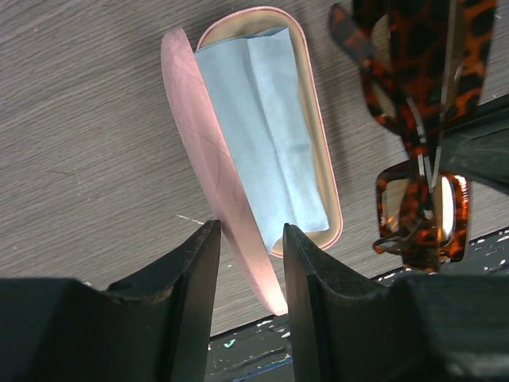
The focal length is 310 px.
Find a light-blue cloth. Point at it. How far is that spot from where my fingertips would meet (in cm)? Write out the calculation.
Where the fingertips would meet: at (250, 227), depth ≈ 14.9 cm
Light-blue cloth: at (248, 71), depth ≈ 17.4 cm
Forward = object depth − fingertip depth = 17.4 − 14.9 = 2.5 cm
Right of the fingertips ≈ -0.1 cm
Down from the fingertips ≈ -8.5 cm
Straight-line distance = √(forward² + right² + down²) = √(2.5² + (-0.1)² + (-8.5)²) = 8.9 cm
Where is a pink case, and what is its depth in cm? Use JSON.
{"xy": [199, 126], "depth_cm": 12.1}
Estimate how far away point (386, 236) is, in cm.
17.3
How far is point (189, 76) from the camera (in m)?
0.12
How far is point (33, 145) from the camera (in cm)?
18.7
